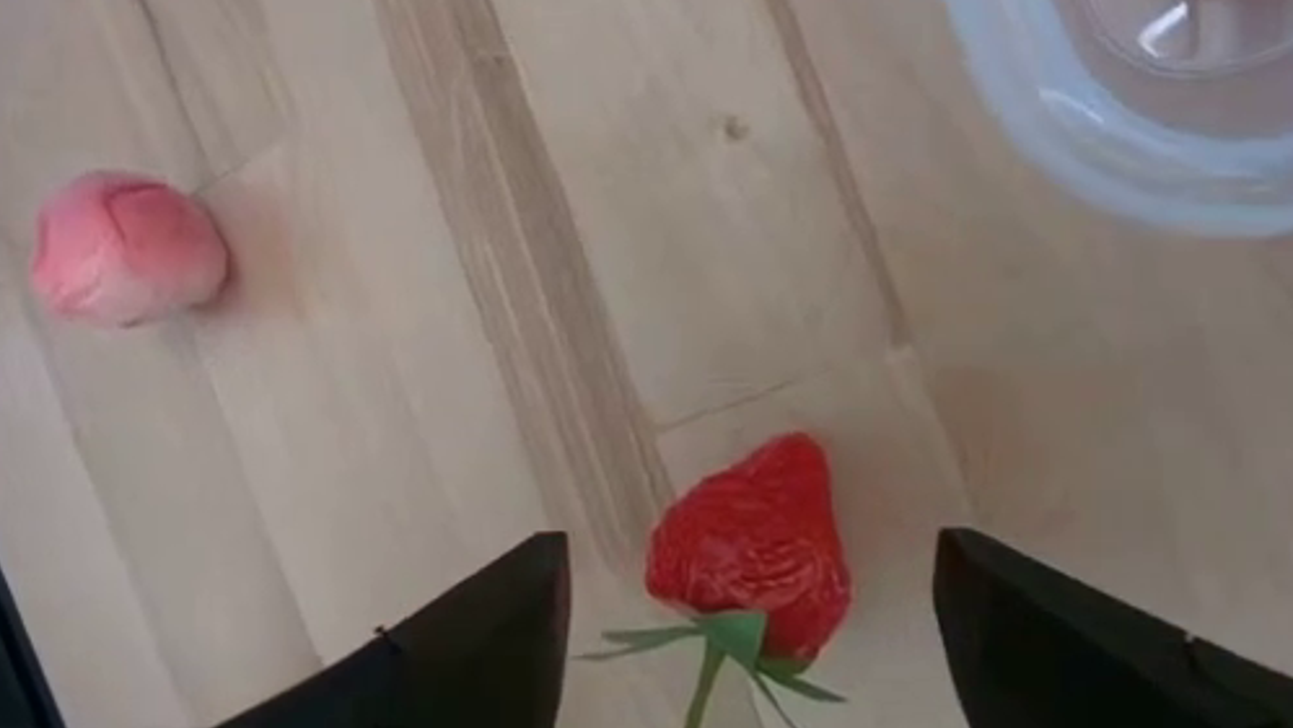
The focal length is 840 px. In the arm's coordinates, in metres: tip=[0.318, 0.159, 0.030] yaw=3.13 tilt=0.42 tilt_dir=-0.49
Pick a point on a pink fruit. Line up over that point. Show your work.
Pink fruit: at (125, 244)
Where the gripper would land: (768, 541)
Gap right in the image: about -0.121 m
Gap up in the image: about 0.043 m
Image right, in the arm's axes = (cos(yaw), sin(yaw)) = (cos(3.13), sin(3.13)) = (-1.000, 0.012)
Image up, in the arm's axes = (-sin(yaw), cos(yaw)) = (-0.012, -1.000)
Move = gap right * image right + gap up * image up = -0.121 * (-1.000, 0.012) + 0.043 * (-0.012, -1.000) = (0.120, -0.044) m
Target = tip + move = (0.318, 0.159) + (0.120, -0.044) = (0.438, 0.115) m
Length of the move = sqrt(0.120^2 + (-0.044)^2) = 0.128 m
Lined up to begin with (within 0.02 m)? 0.128 >= 0.02, so no
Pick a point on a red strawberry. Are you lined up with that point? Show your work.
Red strawberry: at (750, 553)
Where the gripper would land: (768, 541)
Gap right in the image: about -0.002 m
Gap up in the image: about -0.001 m
Image right, in the arm's axes = (cos(yaw), sin(yaw)) = (cos(3.13), sin(3.13)) = (-1.000, 0.012)
Image up, in the arm's axes = (-sin(yaw), cos(yaw)) = (-0.012, -1.000)
Move = gap right * image right + gap up * image up = -0.002 * (-1.000, 0.012) + (-0.001) * (-0.012, -1.000) = (0.002, 0.001) m
Target = tip + move = (0.318, 0.159) + (0.002, 0.001) = (0.320, 0.160) m
Length of the move = sqrt(0.002^2 + 0.001^2) = 0.002 m
Lined up (within 0.02 m)? 0.002 < 0.02, so yes
